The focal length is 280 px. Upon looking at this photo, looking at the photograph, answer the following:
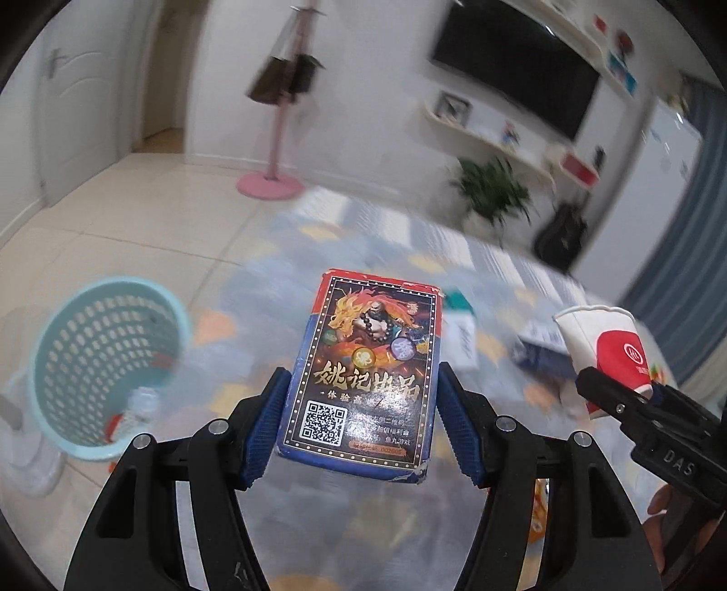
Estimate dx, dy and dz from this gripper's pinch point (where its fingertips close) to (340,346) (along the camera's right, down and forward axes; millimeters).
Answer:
(-9, -17, -22)

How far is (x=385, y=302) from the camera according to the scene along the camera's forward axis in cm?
12.0

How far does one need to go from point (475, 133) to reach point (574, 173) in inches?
30.67

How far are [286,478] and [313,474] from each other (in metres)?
0.02

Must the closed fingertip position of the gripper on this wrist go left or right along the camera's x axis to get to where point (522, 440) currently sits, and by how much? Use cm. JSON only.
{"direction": "right", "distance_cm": 4.6}

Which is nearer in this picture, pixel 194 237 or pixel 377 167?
pixel 194 237

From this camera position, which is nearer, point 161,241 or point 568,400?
point 568,400

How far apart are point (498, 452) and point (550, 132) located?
78.56 inches

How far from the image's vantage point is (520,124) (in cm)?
125.1

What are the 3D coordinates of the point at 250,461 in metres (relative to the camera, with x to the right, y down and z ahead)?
(-0.032, 0.045, 0.064)

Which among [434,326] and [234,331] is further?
[234,331]

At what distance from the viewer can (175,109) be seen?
6.602 ft

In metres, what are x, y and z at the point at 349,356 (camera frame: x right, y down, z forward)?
(-0.006, 0.021, 0.107)

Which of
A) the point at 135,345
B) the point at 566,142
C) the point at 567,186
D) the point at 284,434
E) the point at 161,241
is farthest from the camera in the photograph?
the point at 567,186

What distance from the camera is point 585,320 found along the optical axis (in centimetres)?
13.9

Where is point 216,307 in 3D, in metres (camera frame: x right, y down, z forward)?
(-0.140, 0.007, 0.241)

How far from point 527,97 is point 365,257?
5.311 feet

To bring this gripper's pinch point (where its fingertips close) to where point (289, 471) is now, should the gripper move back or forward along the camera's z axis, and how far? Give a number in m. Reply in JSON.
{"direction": "forward", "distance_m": 0.028}

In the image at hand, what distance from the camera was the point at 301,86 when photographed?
3.253 ft

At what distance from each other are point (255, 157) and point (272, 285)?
1.56 meters

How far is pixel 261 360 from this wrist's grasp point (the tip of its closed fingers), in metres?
0.12

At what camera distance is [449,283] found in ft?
1.24

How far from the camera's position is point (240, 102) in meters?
1.20

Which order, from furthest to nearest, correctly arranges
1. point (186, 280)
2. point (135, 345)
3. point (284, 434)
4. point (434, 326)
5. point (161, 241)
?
point (161, 241) > point (186, 280) > point (135, 345) > point (434, 326) > point (284, 434)

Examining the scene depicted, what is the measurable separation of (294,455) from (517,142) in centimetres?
184.2

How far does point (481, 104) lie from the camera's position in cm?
120.5

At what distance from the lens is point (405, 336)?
0.11 meters
